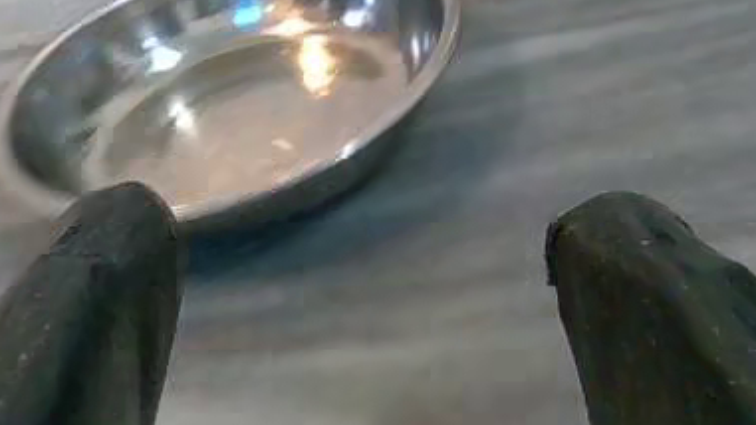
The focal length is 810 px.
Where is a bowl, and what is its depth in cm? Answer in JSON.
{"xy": [231, 84], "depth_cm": 26.3}
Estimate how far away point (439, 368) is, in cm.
15.8
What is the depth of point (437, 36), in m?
0.227
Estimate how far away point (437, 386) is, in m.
0.155
